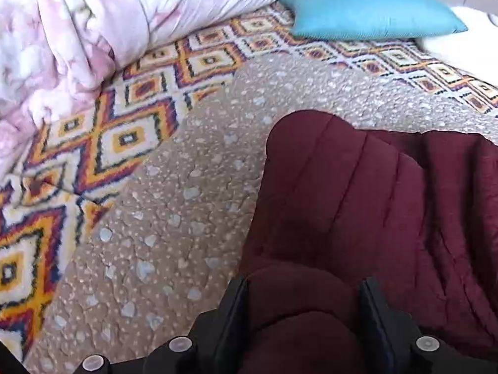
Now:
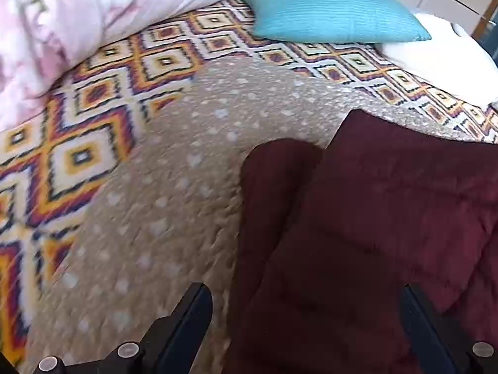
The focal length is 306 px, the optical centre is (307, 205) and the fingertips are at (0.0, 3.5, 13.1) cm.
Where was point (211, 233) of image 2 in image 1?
[239, 199]
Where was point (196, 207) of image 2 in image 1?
[227, 177]
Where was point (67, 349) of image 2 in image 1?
[93, 292]
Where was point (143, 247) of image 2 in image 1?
[174, 210]
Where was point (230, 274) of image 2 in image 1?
[246, 234]
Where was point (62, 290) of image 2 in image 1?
[96, 243]
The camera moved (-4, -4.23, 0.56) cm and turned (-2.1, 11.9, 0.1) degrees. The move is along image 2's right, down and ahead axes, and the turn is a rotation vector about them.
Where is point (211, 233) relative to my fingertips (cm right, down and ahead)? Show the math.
Match in image 1: (239, 199)
Lens distortion: small
Corrected for the turn = (239, 199) rotated by (2.1, -11.9, -0.1) degrees = (168, 187)
Disparity in y = 187 - 233 = -46 px
Pixels from centre = 187 - 205 = -18 px
Depth = (focal length × move down - pixels from centre × move ahead) / disparity = (306 × (-4.23) - (-18) × 0.56) / (-46) = (-1294.38 - (-10.08)) / (-46) = -1284.3 / (-46) = 27.9 cm
Right of the camera ≈ -9.0 cm
Down from the camera ≈ 2.6 cm
From the fingertips = (right, down, depth) - fingertips = (-9.0, 2.6, 27.9) - (0.0, 3.5, 13.1) = (-9.0, -0.9, 14.8) cm
Between the fingers? no
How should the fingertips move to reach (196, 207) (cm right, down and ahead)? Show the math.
Match in image 1: (227, 177)
Lens distortion: small
Corrected for the turn = (227, 177) rotated by (2.1, -11.9, -0.1) degrees = (153, 163)
Disparity in y = 163 - 207 = -44 px
Pixels from centre = 163 - 205 = -42 px
Depth = (focal length × move down - pixels from centre × move ahead) / disparity = (306 × (-4.23) - (-42) × 0.56) / (-44) = (-1294.38 - (-23.52)) / (-44) = -1270.86 / (-44) = 28.9 cm
Right of the camera ≈ -11.0 cm
Down from the camera ≈ 0.1 cm
From the fingertips = (right, down, depth) - fingertips = (-11.0, 0.1, 28.9) - (0.0, 3.5, 13.1) = (-11.0, -3.4, 15.8) cm
Between the fingers? no
